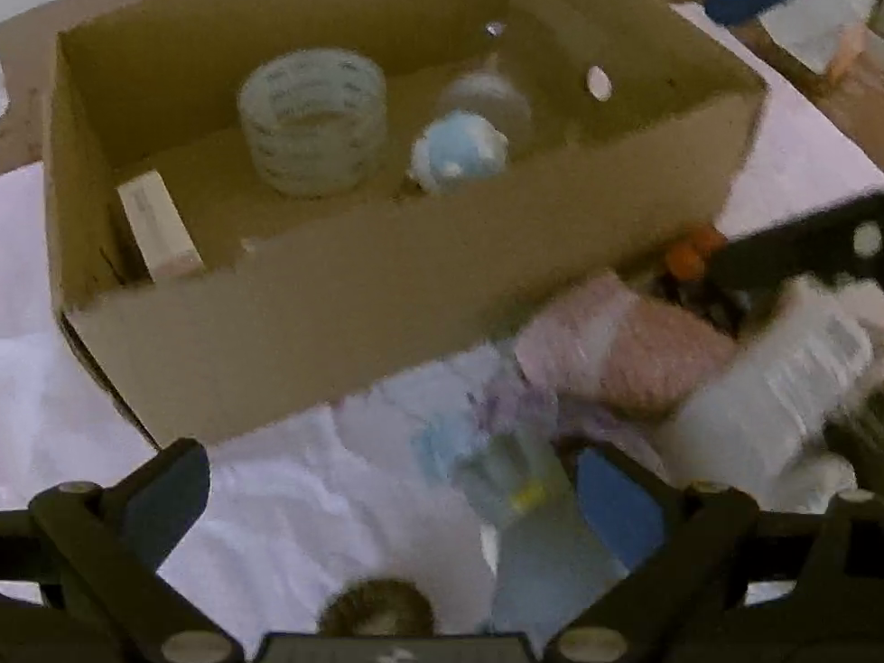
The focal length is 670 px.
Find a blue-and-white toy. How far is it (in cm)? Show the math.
Pixel: (461, 154)
Endpoints: (409, 164), (502, 133)
Span in the image = √((502 - 409)² + (164 - 133)²) = 98 px
Real span ≈ 4.9 cm
Distance = focal length · real span / span in the image = 670 · 4.9 / 98 = 33.5 cm
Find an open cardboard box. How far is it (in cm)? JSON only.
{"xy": [403, 280], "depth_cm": 23.6}
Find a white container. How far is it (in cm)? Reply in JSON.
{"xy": [773, 397], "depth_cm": 20.3}
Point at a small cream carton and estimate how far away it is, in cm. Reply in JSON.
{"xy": [159, 235], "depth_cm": 29.8}
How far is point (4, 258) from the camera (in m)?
0.346
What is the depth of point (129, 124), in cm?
37.2
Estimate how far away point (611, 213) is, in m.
0.260
